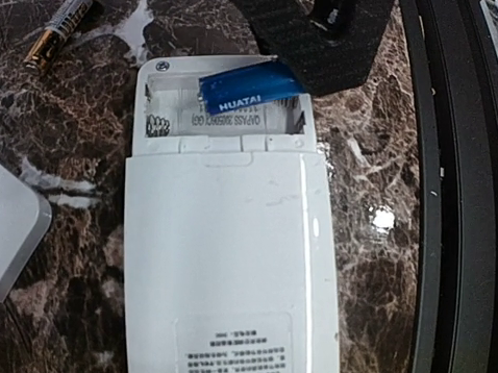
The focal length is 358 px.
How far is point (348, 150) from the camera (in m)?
0.115
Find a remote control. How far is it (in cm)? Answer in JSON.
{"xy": [229, 296], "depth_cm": 8.6}
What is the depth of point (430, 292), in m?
0.110
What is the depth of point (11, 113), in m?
0.108
